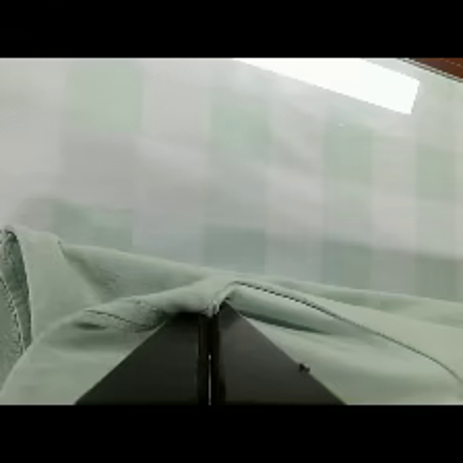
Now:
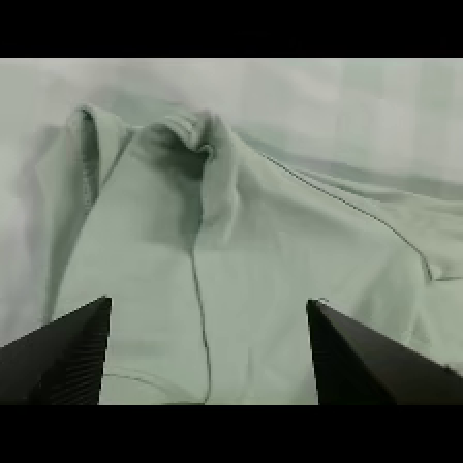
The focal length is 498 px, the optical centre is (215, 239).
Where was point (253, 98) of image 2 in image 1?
[226, 199]
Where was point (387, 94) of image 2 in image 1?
[385, 185]
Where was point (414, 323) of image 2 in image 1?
out of view
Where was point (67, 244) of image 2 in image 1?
out of view
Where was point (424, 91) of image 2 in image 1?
[429, 181]
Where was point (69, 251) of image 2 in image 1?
out of view
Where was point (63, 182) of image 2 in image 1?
out of view
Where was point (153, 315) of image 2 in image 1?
out of view
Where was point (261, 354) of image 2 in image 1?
out of view
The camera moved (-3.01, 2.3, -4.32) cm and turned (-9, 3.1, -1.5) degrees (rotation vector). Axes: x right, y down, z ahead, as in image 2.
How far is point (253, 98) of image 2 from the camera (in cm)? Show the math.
Same point in image 1: (226, 199)
Lens distortion: small
Without the rotation = (226, 199) rotated by (9, -3.1, 1.5) degrees = (201, 119)
Shift in x = 201 - 253 = -52 px
Pixels from centre = 201 - 215 = -14 px
Depth = (focal length * move right - pixels from centre * move ahead) / shift = (498 * (-3.01) - (-14) * (-4.32)) / (-52) = (-1498.98 - 60.48) / (-52) = -1559.46 / (-52) = 30.0 cm
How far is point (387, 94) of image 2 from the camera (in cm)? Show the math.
Same point in image 1: (385, 185)
Lens distortion: small
Without the rotation = (385, 185) rotated by (9, -3.1, 1.5) degrees = (362, 110)
Shift in x = 362 - 387 = -25 px
Pixels from centre = 362 - 215 = 147 px
Depth = (focal length * move right - pixels from centre * move ahead) / shift = (498 * (-3.01) - 147 * (-4.32)) / (-25) = (-1498.98 - (-635.04)) / (-25) = -863.94 / (-25) = 34.6 cm
